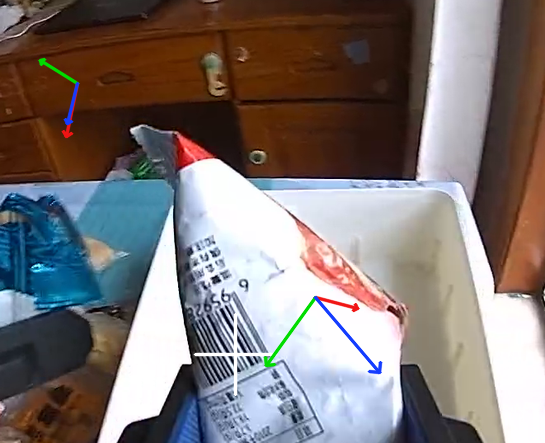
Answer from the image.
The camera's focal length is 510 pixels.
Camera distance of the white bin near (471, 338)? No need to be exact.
approx. 0.33 m
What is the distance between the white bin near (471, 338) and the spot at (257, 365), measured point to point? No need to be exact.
approx. 0.28 m
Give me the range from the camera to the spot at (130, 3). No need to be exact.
approx. 1.02 m
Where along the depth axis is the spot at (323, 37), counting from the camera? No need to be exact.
approx. 0.88 m
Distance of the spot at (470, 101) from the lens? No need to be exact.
approx. 0.70 m
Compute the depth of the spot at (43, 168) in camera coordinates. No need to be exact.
approx. 1.19 m
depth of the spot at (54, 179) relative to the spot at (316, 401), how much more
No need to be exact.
approx. 1.11 m
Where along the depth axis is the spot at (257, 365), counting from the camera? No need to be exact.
approx. 0.10 m
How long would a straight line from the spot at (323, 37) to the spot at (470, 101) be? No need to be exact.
approx. 0.31 m
